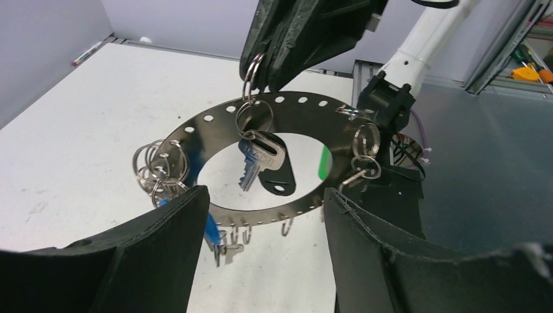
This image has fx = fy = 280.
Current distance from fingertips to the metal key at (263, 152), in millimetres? From the fingertips, the distance to the metal key at (263, 152) comes to 22 millimeters.
